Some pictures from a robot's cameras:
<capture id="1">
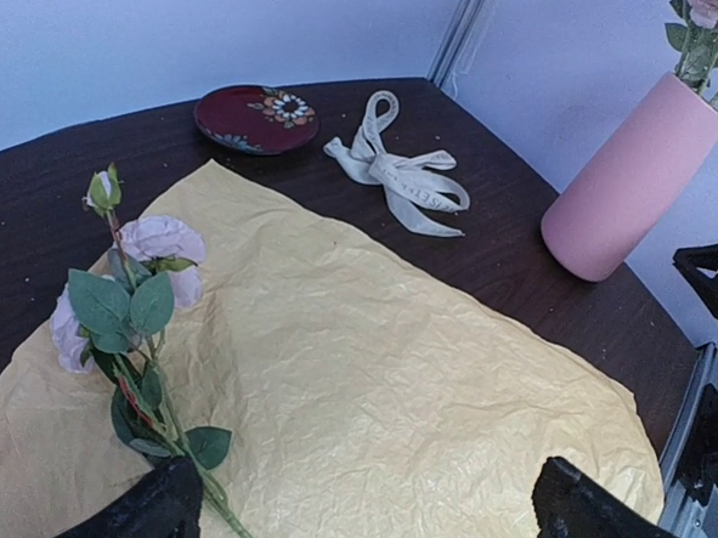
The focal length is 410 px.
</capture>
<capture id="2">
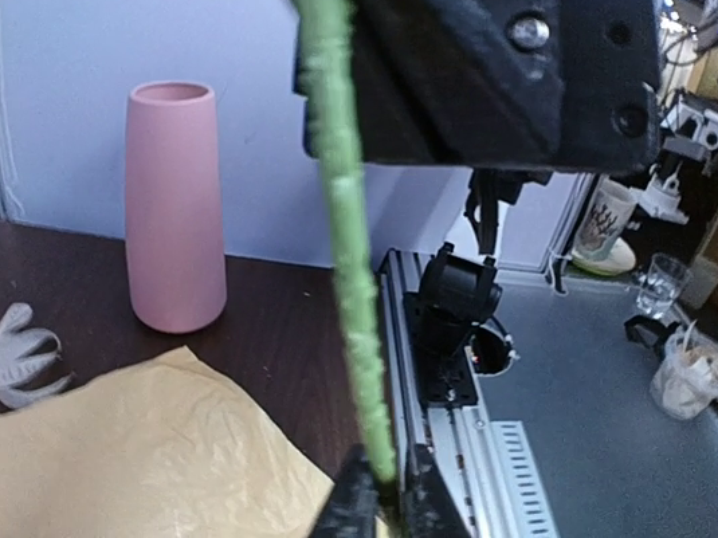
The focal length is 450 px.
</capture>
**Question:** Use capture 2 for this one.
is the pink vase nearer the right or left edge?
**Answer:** left

